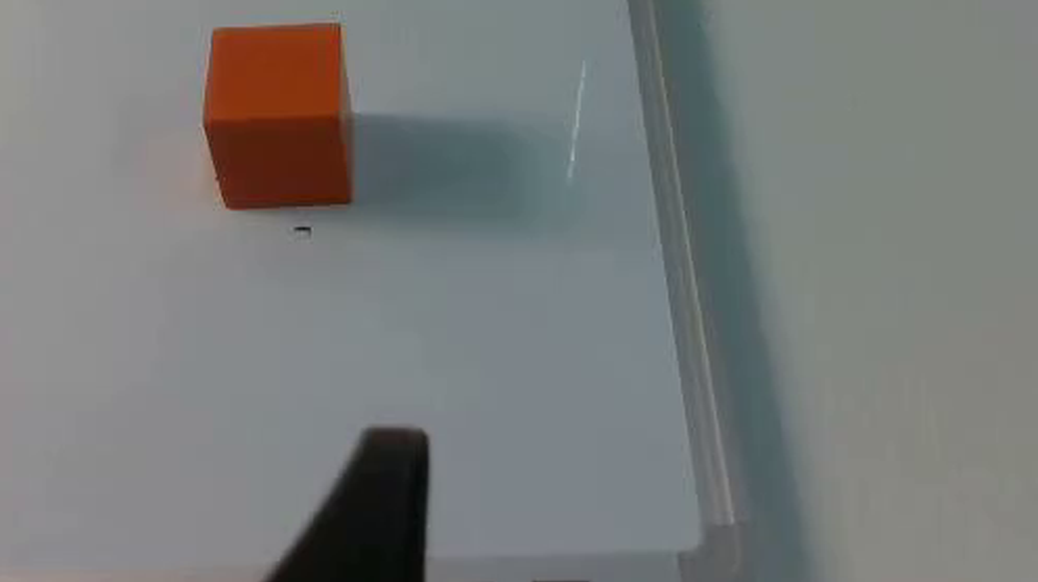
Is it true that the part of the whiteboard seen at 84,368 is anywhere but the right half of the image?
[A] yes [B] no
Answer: A
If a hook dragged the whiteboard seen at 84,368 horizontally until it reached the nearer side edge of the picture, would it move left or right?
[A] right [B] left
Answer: B
